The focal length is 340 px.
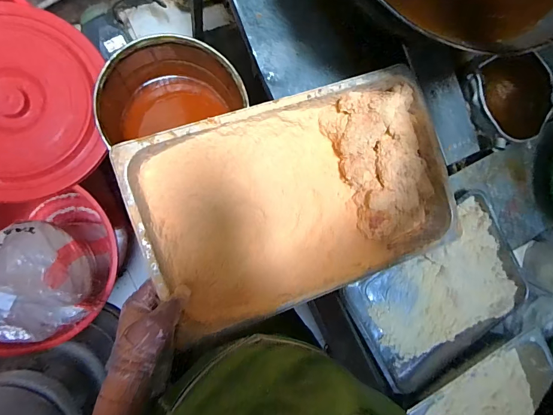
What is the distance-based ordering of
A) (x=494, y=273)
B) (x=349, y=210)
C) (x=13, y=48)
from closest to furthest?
1. (x=349, y=210)
2. (x=494, y=273)
3. (x=13, y=48)

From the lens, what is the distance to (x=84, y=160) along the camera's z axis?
0.957 m

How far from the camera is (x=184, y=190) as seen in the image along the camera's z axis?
1.820 feet

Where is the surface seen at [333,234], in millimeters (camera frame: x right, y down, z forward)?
(113, 53, 666)

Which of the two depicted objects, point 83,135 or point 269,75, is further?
point 83,135

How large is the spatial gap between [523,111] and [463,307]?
46.6cm

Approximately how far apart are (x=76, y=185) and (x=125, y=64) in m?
0.413

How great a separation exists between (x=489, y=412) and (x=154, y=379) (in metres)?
0.567

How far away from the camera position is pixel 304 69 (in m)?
0.665

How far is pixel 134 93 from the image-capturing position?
84.7 centimetres

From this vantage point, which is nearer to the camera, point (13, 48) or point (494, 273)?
point (494, 273)

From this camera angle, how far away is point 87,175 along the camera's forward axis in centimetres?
96.4

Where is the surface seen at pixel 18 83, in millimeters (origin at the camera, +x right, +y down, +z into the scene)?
(-707, -340, 921)

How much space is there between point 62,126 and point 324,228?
0.788 m

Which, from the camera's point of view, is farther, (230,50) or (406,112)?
(230,50)

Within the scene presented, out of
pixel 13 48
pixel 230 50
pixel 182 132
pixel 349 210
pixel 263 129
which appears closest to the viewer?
pixel 182 132

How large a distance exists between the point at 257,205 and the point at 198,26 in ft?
2.861

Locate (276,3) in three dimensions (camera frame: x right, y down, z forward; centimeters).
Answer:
(-0.1, -39.7, 65.7)

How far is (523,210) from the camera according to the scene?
2.648 ft

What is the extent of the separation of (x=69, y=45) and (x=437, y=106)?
95.2cm

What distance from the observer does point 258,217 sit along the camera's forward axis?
23.89 inches

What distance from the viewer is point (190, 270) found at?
1.949ft

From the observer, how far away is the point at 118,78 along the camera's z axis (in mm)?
751
